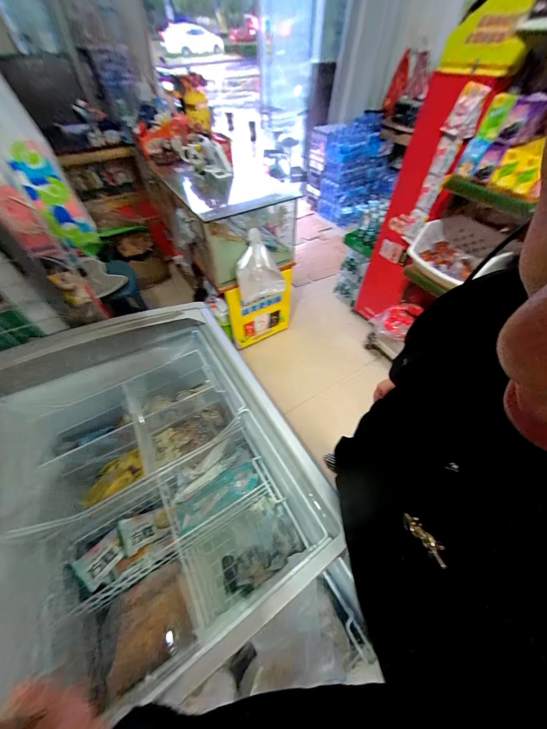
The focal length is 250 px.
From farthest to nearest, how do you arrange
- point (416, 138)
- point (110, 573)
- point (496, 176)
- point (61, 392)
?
point (416, 138) > point (496, 176) > point (61, 392) > point (110, 573)

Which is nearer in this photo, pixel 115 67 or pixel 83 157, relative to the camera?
pixel 115 67

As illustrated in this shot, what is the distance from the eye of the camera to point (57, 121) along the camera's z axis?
55.68 inches

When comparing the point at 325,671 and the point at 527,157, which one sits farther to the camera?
the point at 527,157

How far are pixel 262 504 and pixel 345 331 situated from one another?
1590 millimetres

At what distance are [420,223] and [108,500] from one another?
5.415 ft

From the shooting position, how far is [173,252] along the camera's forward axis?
214.4cm

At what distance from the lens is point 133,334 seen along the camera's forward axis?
735 millimetres

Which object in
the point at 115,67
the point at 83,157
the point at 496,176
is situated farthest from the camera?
the point at 83,157

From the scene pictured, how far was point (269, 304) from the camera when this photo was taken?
1.603 m

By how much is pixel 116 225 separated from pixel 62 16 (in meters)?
0.977

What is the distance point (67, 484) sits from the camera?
2.400 ft

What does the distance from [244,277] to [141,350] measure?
28.55 inches

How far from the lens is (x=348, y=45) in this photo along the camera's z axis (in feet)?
5.882

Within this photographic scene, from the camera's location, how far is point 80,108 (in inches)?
55.66

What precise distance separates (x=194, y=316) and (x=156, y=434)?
40.9cm

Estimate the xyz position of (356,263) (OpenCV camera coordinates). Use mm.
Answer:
(597, -730, 1781)

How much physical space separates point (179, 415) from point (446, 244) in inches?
56.45

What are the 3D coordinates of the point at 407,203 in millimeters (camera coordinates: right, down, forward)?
(697, -840, 1292)

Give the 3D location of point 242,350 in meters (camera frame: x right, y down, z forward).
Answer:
(-0.223, -0.097, 1.771)

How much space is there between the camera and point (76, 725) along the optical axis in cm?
27.2

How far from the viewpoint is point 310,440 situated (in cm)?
152.4
